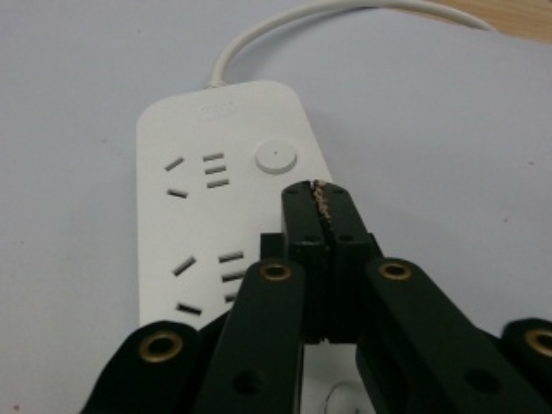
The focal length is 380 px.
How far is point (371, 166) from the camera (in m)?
0.174
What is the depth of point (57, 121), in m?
0.205
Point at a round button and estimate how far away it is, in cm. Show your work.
Pixel: (278, 150)
Opposite edges: (256, 156), (295, 156)
Apparent size = 295 − 256 = 39 px
Physical size ≈ 1.4 cm
Depth = focal length × physical size / apparent size = 380 × 1.4 / 39 = 13.6 cm
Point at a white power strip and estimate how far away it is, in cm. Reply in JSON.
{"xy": [226, 144], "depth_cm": 14.2}
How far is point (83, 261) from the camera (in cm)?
15.1
